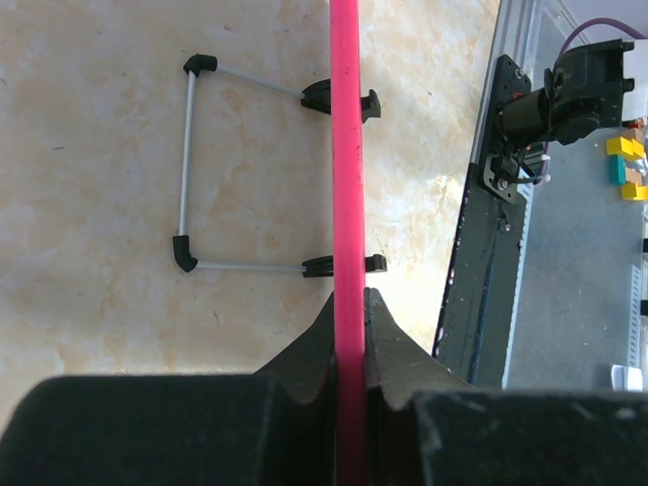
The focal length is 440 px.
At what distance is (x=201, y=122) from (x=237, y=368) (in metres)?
0.18

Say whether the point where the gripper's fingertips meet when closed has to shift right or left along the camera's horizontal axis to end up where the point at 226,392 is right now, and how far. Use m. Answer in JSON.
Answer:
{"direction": "left", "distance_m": 0.018}

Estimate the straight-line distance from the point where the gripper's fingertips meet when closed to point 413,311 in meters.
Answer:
0.30

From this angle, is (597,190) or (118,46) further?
(597,190)

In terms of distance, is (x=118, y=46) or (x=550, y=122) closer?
(x=118, y=46)

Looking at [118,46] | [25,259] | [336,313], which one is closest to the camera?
[336,313]

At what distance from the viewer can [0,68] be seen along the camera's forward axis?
0.26 metres

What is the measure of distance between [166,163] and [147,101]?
0.04 m

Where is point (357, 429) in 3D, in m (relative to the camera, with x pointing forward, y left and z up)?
(0.089, -0.007, -0.038)

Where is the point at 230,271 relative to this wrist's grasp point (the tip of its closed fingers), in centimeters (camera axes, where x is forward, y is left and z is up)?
(17.9, 7.9, -0.2)

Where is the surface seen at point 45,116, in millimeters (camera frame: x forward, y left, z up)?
(271, 166, 75)

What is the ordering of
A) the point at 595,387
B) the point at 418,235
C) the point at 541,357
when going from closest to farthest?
the point at 418,235, the point at 541,357, the point at 595,387

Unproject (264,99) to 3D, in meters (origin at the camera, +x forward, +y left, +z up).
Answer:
(0.358, 0.048, 0.116)

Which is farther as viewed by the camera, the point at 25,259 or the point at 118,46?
the point at 118,46

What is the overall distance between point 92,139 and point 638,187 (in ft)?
2.80

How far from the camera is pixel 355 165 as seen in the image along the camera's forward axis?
0.10 meters

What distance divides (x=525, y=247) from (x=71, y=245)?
1.655 feet

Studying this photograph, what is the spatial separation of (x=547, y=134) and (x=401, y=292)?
0.858ft

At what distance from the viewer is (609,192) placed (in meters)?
0.73

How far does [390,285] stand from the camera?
417mm

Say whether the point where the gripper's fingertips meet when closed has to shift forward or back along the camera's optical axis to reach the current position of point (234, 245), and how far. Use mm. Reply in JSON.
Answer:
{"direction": "forward", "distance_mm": 182}

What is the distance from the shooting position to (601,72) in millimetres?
416

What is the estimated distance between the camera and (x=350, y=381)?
0.09 metres

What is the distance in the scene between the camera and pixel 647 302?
75.9 cm

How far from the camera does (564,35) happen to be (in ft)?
2.27

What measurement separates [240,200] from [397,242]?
167 millimetres

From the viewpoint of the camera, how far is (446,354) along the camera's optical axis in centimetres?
45.2
